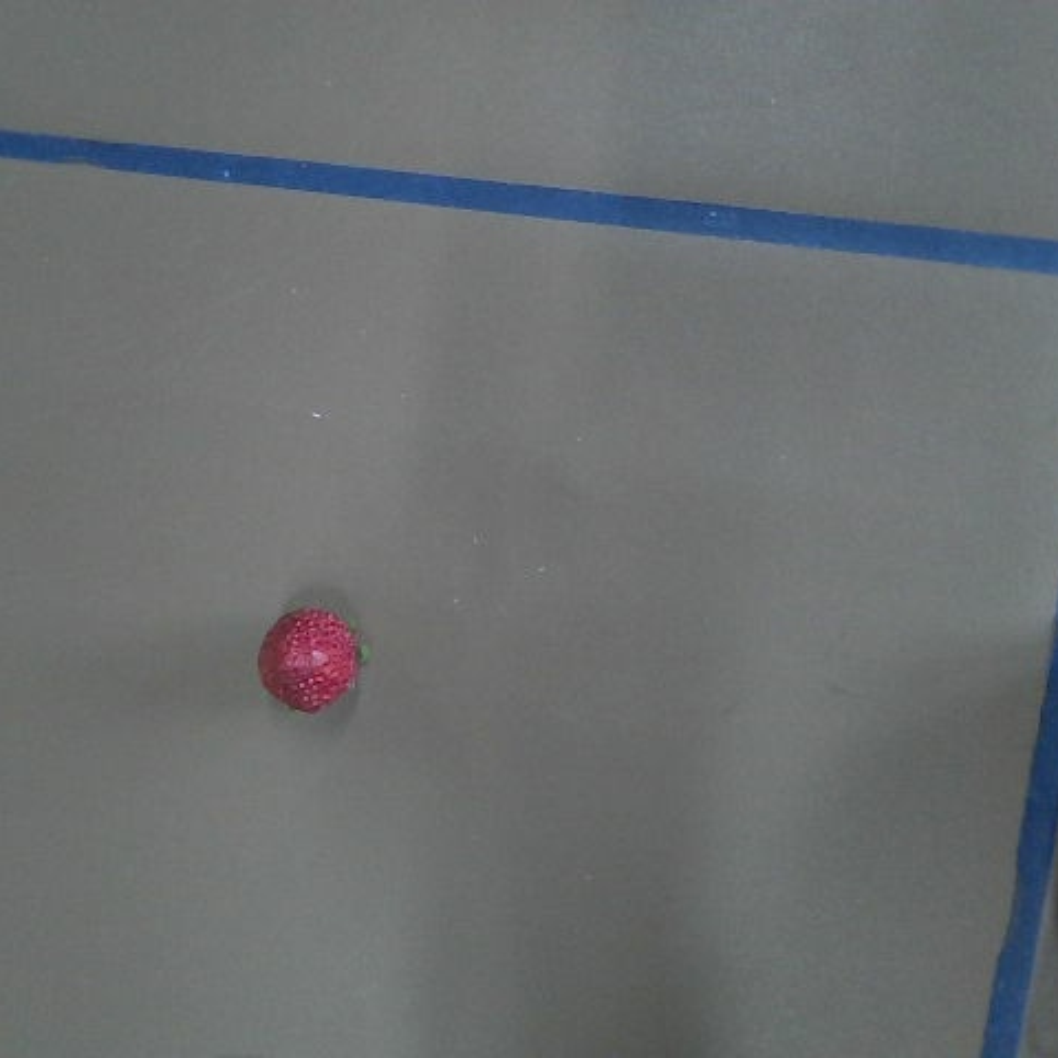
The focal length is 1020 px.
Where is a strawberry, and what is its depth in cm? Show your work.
Pixel: (309, 660)
Edges: (273, 694), (345, 623)
Apparent span = √((345 − 273)² + (694 − 623)²) = 101 px
Real span ≈ 3.1 cm
Distance from the camera = focal length × real span / apparent span = 1020 × 3.1 / 101 = 31.3 cm
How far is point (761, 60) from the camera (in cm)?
31.6
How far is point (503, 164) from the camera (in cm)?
33.0
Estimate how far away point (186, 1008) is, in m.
0.342
